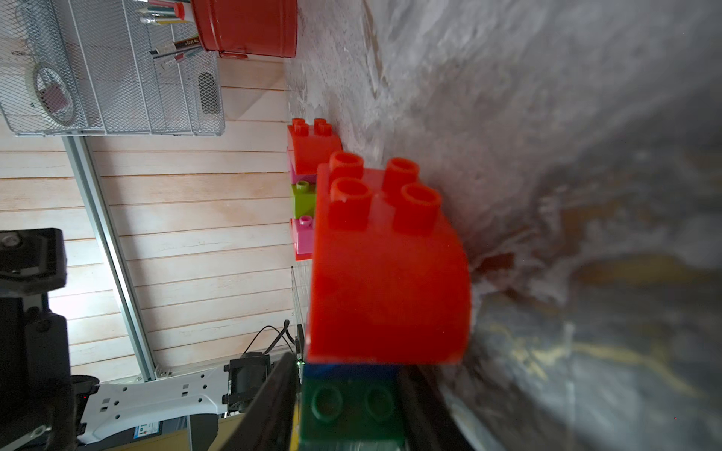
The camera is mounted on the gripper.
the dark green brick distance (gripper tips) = 24 mm
